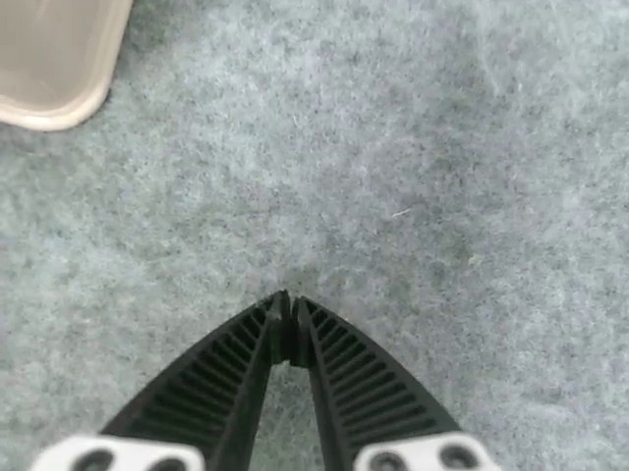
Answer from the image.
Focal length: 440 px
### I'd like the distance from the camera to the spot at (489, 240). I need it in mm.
Measured from the camera, the spot at (489, 240) is 162 millimeters away.

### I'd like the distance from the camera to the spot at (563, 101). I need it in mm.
Measured from the camera, the spot at (563, 101) is 173 millimeters away.

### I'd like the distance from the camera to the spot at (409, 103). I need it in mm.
Measured from the camera, the spot at (409, 103) is 163 millimeters away.

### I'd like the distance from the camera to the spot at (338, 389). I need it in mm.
Measured from the camera, the spot at (338, 389) is 93 millimeters away.

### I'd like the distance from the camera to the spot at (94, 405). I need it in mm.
Measured from the camera, the spot at (94, 405) is 133 millimeters away.

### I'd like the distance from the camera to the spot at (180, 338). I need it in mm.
Measured from the camera, the spot at (180, 338) is 139 millimeters away.

